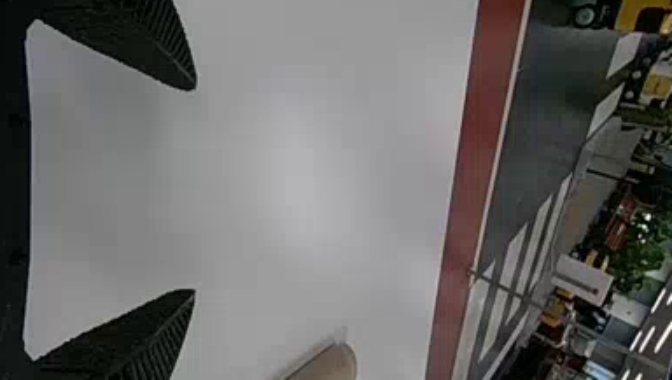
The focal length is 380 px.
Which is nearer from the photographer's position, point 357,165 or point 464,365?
point 357,165

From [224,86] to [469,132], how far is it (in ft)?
8.227

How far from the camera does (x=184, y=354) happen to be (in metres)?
0.294

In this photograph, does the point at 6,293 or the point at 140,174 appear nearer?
the point at 6,293

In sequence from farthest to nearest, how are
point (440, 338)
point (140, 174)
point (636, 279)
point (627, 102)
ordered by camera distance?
point (636, 279) > point (627, 102) > point (440, 338) > point (140, 174)

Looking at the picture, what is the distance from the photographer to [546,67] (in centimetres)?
317.7

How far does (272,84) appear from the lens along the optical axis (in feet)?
0.881

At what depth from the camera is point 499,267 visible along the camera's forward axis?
4.170 metres

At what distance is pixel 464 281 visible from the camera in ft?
11.486

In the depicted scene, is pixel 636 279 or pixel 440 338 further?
pixel 636 279

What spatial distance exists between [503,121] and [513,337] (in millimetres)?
5099

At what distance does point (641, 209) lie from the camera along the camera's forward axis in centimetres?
927.4

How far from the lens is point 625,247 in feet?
28.723

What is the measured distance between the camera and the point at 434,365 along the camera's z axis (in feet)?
12.436

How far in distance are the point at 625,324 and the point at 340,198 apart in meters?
12.214

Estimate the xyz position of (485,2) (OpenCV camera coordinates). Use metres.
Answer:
(0.857, -1.073, 2.125)

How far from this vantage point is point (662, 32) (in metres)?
2.938

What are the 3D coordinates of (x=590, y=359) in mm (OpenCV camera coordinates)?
(6150, 4106, 8867)

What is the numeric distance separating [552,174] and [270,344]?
4.980 meters

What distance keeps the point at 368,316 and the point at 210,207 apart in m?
0.310

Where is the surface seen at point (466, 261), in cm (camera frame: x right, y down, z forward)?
(116.6, 64.2, 334.7)

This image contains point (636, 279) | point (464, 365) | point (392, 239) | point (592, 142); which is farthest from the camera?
point (636, 279)

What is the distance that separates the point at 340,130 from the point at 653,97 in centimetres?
866.0
